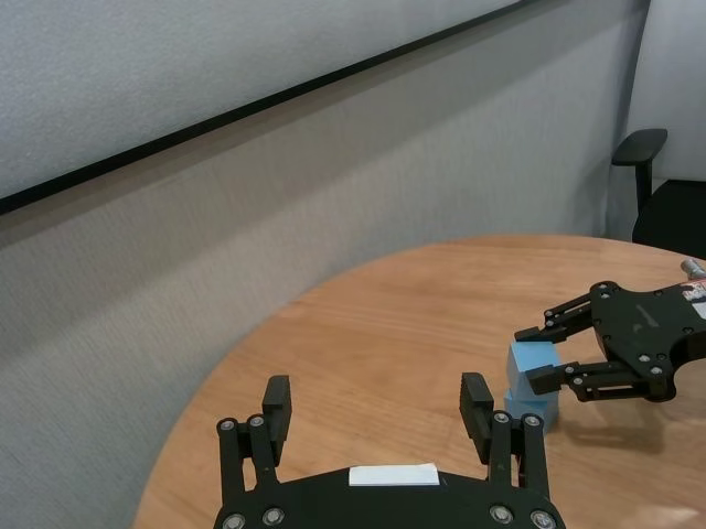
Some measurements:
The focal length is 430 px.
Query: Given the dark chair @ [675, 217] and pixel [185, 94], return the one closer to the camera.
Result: Pixel [185, 94]
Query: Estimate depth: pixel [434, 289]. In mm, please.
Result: 517 millimetres
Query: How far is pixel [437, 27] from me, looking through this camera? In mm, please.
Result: 615 millimetres
